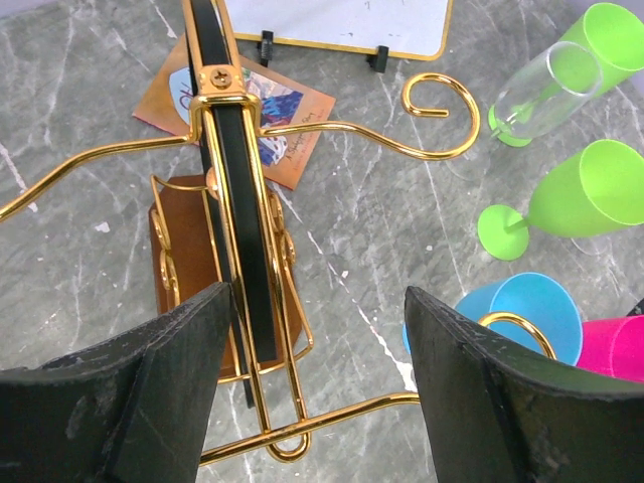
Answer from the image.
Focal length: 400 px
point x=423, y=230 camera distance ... 18.9 inches
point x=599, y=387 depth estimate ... 2.5 inches
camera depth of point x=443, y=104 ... 21.1 inches
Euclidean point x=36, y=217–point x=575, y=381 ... 18.2 inches
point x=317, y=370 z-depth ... 16.2 inches
